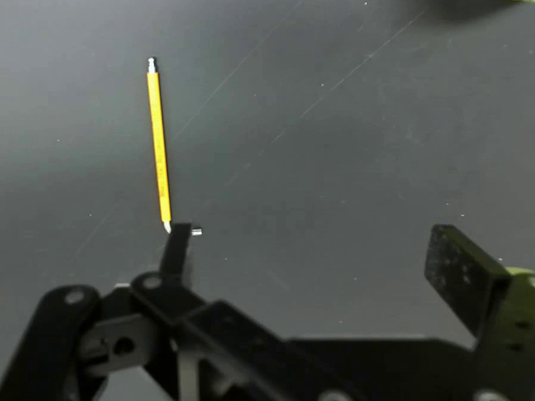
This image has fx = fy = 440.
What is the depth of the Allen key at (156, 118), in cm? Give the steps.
Real size ≈ 15.5 cm
Edge pixels: (151, 57), (167, 231)
Size in pixels = √((167 − 151)² + (231 − 57)²) = 175 px
Depth = focal length × real size / size in pixels = 440 × 15.5 / 175 = 39.0 cm
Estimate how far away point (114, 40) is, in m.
0.329
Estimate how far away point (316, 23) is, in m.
0.329
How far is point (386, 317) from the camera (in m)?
0.462
